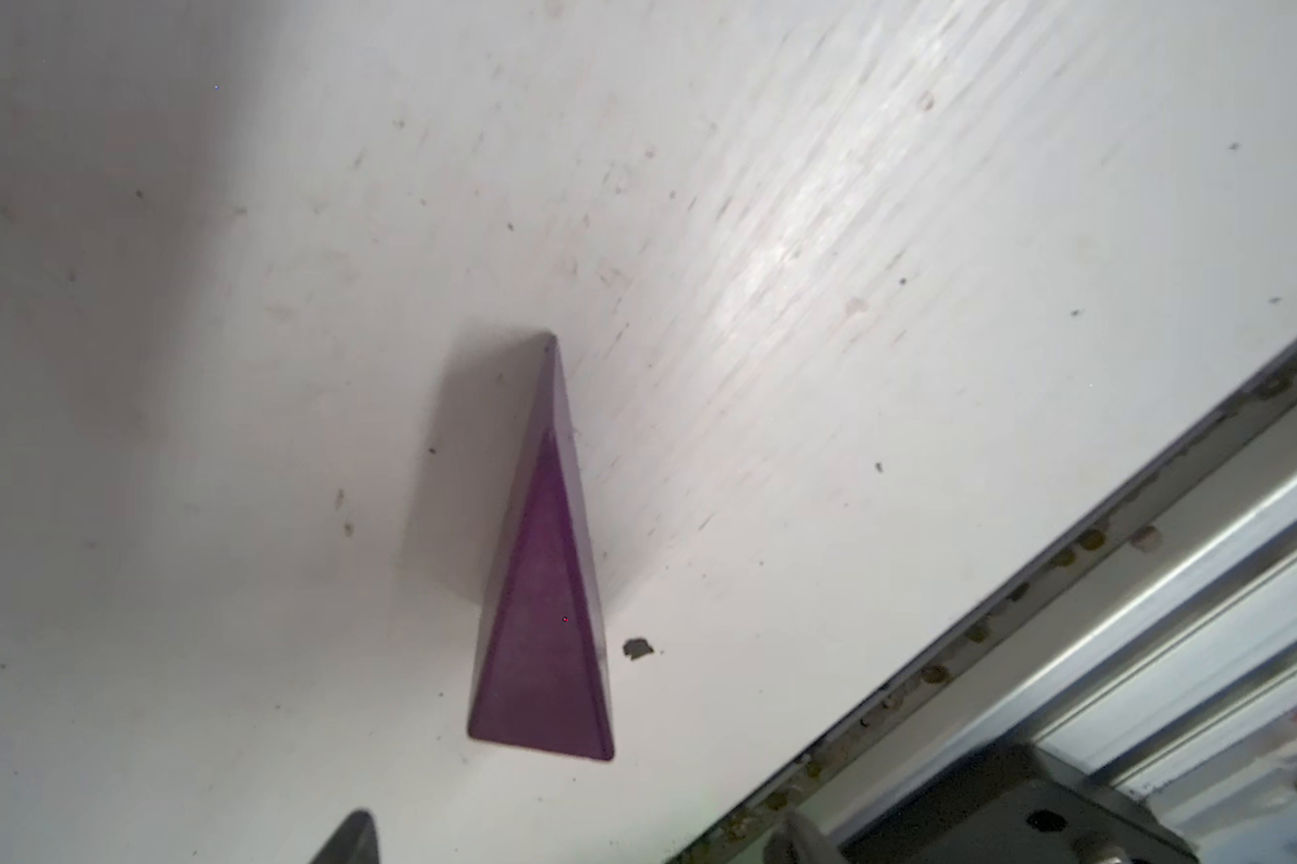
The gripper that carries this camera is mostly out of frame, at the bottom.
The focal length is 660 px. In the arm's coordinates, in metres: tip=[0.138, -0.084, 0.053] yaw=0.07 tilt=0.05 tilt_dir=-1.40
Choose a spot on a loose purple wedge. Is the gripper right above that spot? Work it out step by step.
Loose purple wedge: pixel (542, 603)
Spot straight below the gripper: (572, 732)
Gap right in the image ≈ -0.004 m
Gap up in the image ≈ 0.026 m
Image right, in the arm's axes = (cos(yaw), sin(yaw)) = (cos(0.07), sin(0.07)) = (0.998, 0.070)
Image up, in the arm's axes = (-sin(yaw), cos(yaw)) = (-0.070, 0.998)
Move = gap right × image right + gap up × image up = -0.004 × (0.998, 0.070) + 0.026 × (-0.070, 0.998) = (-0.006, 0.026) m
New position = tip + move = (0.138, -0.084) + (-0.006, 0.026) = (0.132, -0.058) m
Distance to move = √((-0.006)² + 0.026²) = 0.027 m
Lined up (within 0.02 m)? 0.027 ≥ 0.02, so no
